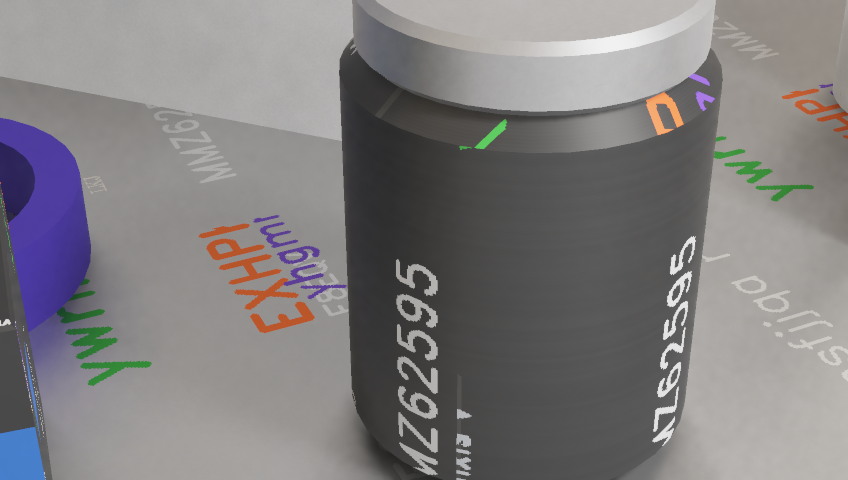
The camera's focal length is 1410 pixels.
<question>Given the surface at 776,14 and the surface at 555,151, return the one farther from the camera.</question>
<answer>The surface at 776,14</answer>
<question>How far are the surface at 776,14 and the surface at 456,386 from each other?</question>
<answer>~12.0 inches</answer>
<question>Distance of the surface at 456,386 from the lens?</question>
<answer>~11.6 inches</answer>
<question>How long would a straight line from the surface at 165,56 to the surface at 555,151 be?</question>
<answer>~9.4 inches</answer>
